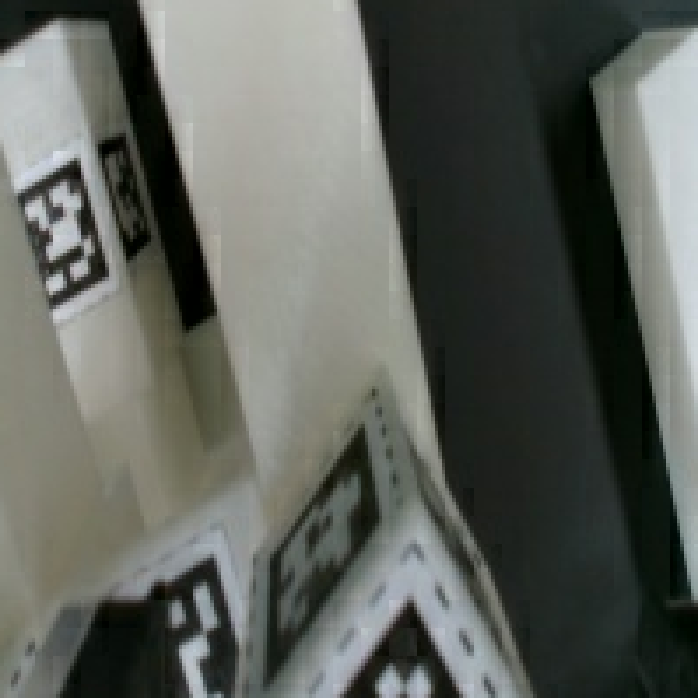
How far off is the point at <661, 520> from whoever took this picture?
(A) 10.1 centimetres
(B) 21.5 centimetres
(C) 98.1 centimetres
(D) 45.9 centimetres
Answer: B
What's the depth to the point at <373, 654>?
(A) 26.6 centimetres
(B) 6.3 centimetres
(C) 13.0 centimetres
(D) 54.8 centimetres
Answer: B
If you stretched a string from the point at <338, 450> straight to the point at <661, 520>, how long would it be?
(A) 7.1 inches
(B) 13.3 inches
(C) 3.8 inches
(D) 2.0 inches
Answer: A
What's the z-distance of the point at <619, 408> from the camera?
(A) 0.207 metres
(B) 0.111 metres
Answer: A
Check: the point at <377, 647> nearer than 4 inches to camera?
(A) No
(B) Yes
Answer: B
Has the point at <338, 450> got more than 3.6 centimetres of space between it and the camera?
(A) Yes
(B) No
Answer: A
